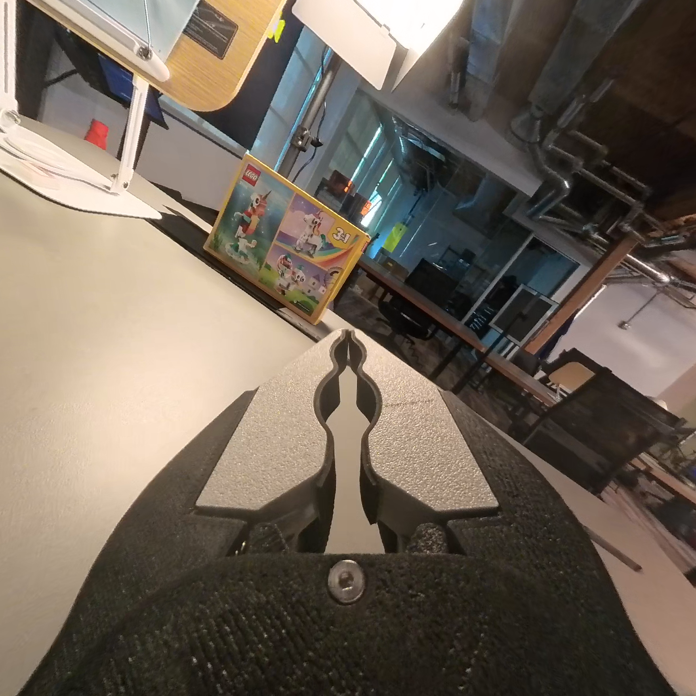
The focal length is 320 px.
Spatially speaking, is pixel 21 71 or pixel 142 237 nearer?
pixel 142 237

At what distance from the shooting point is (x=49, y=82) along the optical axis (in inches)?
45.56

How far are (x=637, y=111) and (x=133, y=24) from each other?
4501 mm

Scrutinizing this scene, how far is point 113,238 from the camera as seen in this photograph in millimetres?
339

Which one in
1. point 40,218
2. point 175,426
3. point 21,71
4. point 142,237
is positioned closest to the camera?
point 175,426

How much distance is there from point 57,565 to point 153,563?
92 mm

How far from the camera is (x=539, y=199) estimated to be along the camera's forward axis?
15.370 ft

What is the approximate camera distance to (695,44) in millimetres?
2400

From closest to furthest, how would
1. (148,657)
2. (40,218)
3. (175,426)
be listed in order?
1. (148,657)
2. (175,426)
3. (40,218)

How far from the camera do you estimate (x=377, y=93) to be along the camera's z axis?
4.527 meters

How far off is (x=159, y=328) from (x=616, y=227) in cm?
564.8

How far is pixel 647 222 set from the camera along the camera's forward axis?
396.5 cm

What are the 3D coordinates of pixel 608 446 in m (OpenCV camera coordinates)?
(1.410, 0.536, 1.703)

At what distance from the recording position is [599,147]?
3666mm

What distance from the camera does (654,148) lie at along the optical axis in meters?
3.431

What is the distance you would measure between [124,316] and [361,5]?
0.641 meters

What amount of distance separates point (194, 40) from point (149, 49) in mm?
50

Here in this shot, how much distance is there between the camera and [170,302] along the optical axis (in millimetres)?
295

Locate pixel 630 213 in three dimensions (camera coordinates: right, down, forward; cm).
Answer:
(336.3, -159.6, 385.8)

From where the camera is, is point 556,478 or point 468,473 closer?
point 468,473

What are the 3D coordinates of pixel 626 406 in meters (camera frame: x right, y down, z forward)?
(1.410, 0.298, 1.599)

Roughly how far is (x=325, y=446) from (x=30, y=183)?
442 millimetres
